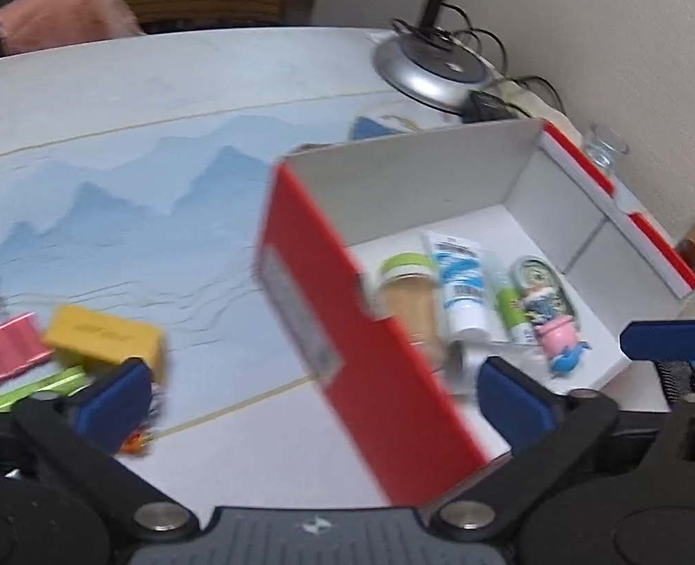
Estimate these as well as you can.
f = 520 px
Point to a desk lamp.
[433, 74]
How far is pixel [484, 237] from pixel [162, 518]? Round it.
I get 0.46 meters.
